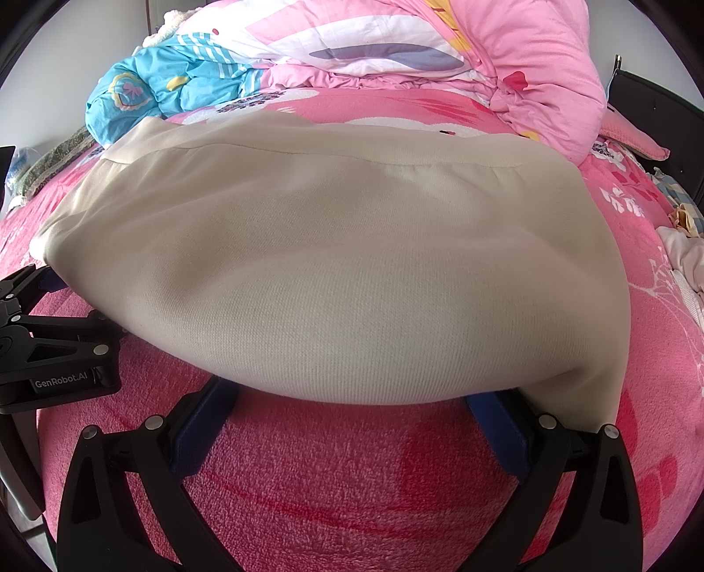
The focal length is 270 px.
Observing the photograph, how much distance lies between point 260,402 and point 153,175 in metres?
0.16

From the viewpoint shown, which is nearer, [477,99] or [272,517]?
[272,517]

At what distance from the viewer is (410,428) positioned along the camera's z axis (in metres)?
0.10

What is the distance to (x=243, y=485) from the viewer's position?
3.21 inches

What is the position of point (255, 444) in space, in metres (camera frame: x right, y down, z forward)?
(-0.039, 0.062, 0.093)

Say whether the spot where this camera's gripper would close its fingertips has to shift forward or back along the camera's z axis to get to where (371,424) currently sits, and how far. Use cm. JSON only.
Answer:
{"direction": "back", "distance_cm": 2.9}

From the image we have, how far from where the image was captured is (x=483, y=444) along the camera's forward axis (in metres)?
0.09

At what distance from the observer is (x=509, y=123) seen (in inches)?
16.87

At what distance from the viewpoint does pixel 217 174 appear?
0.13 meters

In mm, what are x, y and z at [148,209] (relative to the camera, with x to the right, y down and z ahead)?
(-112, -46, 113)

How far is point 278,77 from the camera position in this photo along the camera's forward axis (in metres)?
0.53

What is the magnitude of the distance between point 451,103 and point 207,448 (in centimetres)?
64.7

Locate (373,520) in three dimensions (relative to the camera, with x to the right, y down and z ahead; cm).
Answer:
(0.8, 8.5, 7.4)

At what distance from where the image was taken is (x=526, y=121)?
37.6 cm

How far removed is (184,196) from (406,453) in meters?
0.16

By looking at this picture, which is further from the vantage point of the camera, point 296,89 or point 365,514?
point 296,89

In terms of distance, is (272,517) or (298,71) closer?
(272,517)

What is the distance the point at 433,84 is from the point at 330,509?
2.592 feet

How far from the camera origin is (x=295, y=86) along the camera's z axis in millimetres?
538

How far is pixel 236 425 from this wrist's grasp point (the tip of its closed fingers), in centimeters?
6.3

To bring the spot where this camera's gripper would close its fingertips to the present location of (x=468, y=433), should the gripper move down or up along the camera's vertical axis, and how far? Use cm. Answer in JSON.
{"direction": "down", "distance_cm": 2.3}

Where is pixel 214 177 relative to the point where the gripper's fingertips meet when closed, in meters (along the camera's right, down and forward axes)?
(-0.079, -0.102, 0.002)

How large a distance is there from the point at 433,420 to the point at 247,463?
0.259 feet

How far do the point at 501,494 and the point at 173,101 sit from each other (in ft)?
3.47

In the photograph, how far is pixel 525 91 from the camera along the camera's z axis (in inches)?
9.99

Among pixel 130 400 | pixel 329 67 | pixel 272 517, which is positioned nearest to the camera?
pixel 272 517

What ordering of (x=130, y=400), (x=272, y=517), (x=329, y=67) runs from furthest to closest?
(x=329, y=67)
(x=130, y=400)
(x=272, y=517)
